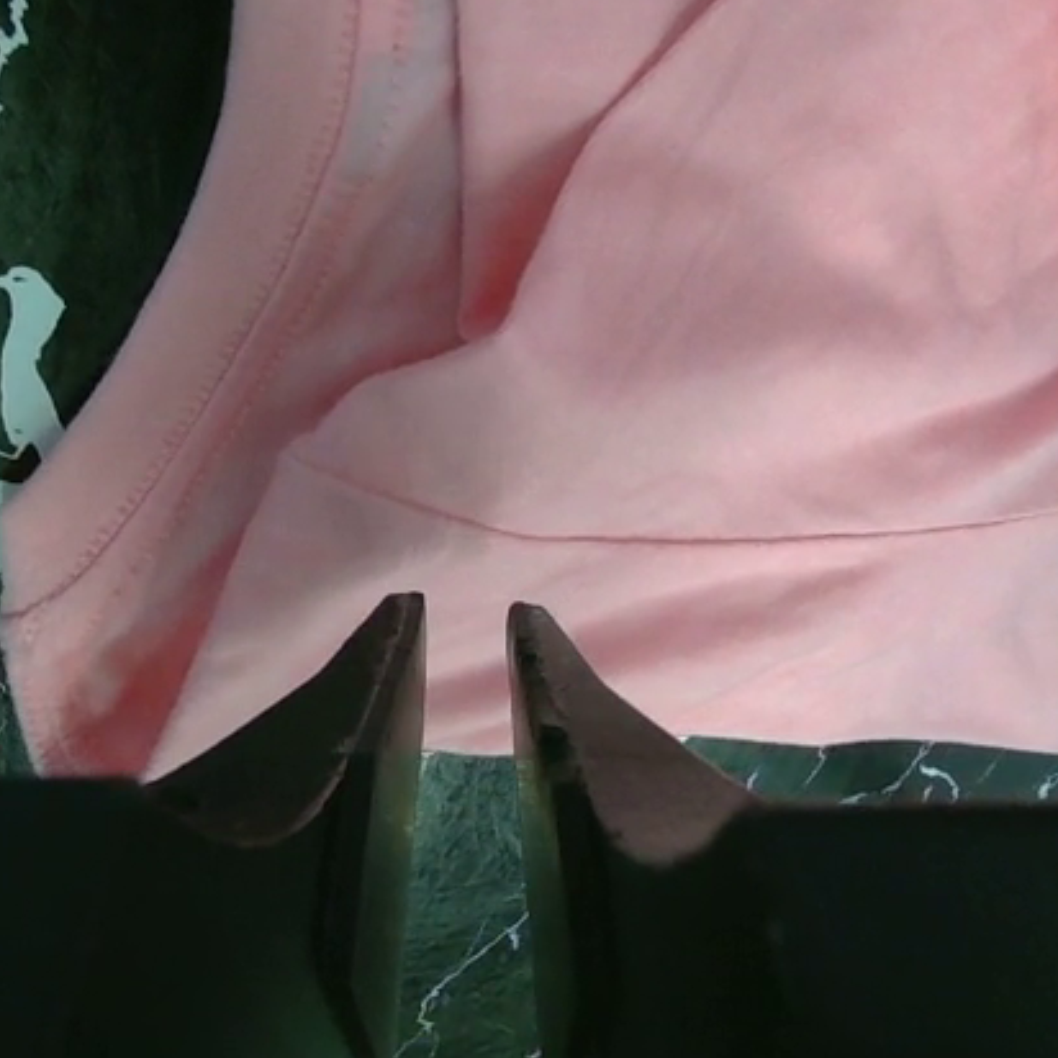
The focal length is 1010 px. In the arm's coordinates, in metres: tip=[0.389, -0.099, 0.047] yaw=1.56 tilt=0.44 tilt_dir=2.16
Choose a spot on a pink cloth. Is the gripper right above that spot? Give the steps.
Pink cloth: pixel (758, 270)
Going straight down, the gripper lands at: (418, 533)
Offset right in the image ≈ 0.060 m
Offset up in the image ≈ 0.038 m
Image right, in the arm's axes = (cos(yaw), sin(yaw)) = (cos(1.56), sin(1.56)) = (0.011, 1.000)
Image up, in the arm's axes = (-sin(yaw), cos(yaw)) = (-1.000, 0.011)
Move = offset right × image right + offset up × image up = 0.060 × (0.011, 1.000) + 0.038 × (-1.000, 0.011) = (-0.037, 0.060) m
Goal = tip + move = (0.389, -0.099) + (-0.037, 0.060) = (0.352, -0.039) m
Length of the move = √((-0.037)² + 0.060²) = 0.070 m
Lined up (within 0.02 m)? 0.070 ≥ 0.02, so no
